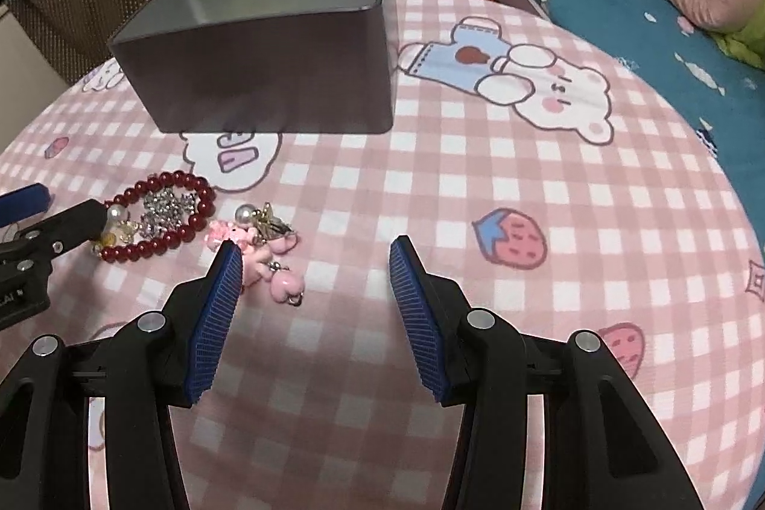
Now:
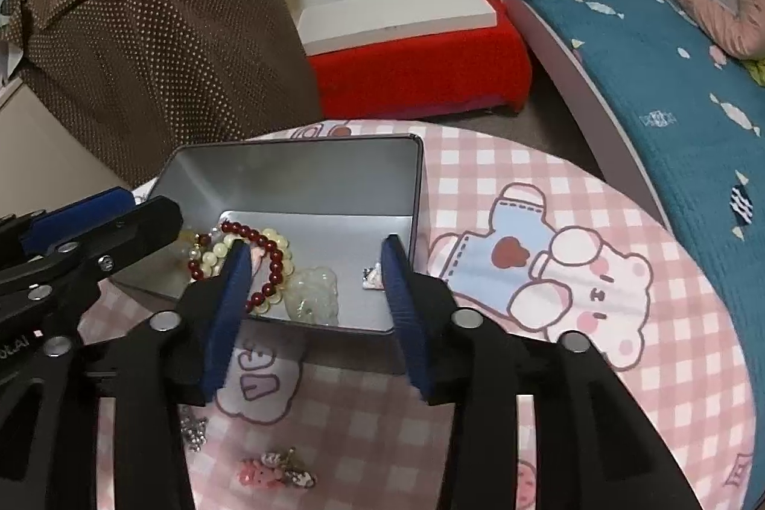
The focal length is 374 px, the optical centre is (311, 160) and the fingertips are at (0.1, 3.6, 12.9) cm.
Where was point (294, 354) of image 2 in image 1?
[271, 127]
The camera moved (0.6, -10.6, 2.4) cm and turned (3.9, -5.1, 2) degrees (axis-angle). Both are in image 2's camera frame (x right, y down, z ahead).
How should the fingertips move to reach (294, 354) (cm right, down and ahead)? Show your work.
Match in image 1: (271, 127)
Lens distortion: too large to triangulate
Estimated depth ≈ 16.2 cm
Right of the camera ≈ -0.8 cm
Down from the camera ≈ 9.3 cm
Offset = (right, down, depth) - fingertips = (-0.8, 9.3, 16.2) - (0.1, 3.6, 12.9) = (-0.9, 5.7, 3.3) cm
If I closed now, would that point be between the fingertips? no
